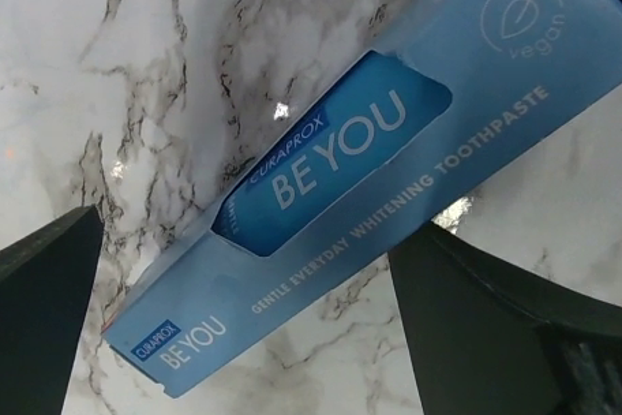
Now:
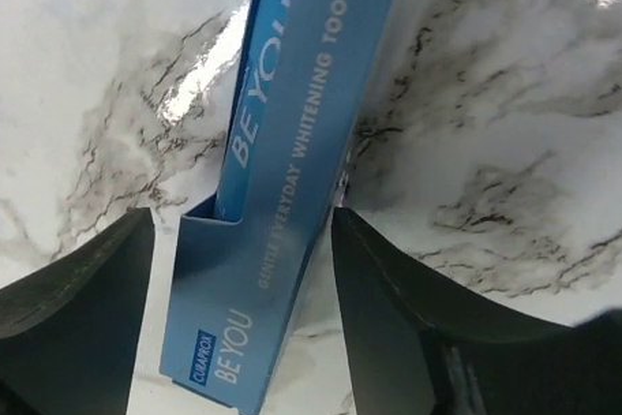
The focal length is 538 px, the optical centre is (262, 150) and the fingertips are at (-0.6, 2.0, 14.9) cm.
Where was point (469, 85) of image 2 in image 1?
[278, 100]
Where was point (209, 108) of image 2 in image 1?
[124, 205]
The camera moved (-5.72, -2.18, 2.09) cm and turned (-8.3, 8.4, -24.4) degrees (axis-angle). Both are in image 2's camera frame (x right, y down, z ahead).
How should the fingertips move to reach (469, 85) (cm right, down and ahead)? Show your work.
In image 1: (278, 100)
Lens distortion: small
Without the rotation = (278, 100) rotated by (8.3, -8.4, 24.4) degrees = (237, 16)
Shift in x = 237 - 469 = -232 px
Pixels from centre = 237 - 262 = -25 px
Depth = (focal length * move right - pixels from centre * move ahead) / shift = (538 * (-5.72) - (-25) * 2.09) / (-232) = (-3077.36 - (-52.25)) / (-232) = -3025.11 / (-232) = 13.0 cm
Right of the camera = (x - centre x) * depth / focal length = (469 - 262) * 13.0 / 538 = 5.0 cm
Down from the camera = (y - centre y) * depth / focal length = (85 - 150) * 13.0 / 538 = -1.6 cm
From the fingertips = (right, down, depth) - fingertips = (5.0, -1.6, 13.0) - (-0.6, 2.0, 14.9) = (5.6, -3.6, -1.9) cm
Between the fingers? no
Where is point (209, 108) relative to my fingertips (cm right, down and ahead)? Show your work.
In image 1: (124, 205)
Lens distortion: small
Without the rotation = (124, 205) rotated by (8.3, -8.4, 24.4) degrees = (43, 47)
Shift in x = 43 - 209 = -166 px
Pixels from centre = 43 - 262 = -219 px
Depth = (focal length * move right - pixels from centre * move ahead) / shift = (538 * (-5.72) - (-219) * 2.09) / (-166) = (-3077.36 - (-457.71)) / (-166) = -2619.65 / (-166) = 15.8 cm
Right of the camera = (x - centre x) * depth / focal length = (209 - 262) * 15.8 / 538 = -1.6 cm
Down from the camera = (y - centre y) * depth / focal length = (108 - 150) * 15.8 / 538 = -1.2 cm
From the fingertips = (right, down, depth) - fingertips = (-1.6, -1.2, 15.8) - (-0.6, 2.0, 14.9) = (-1.0, -3.2, 0.9) cm
Between the fingers? no
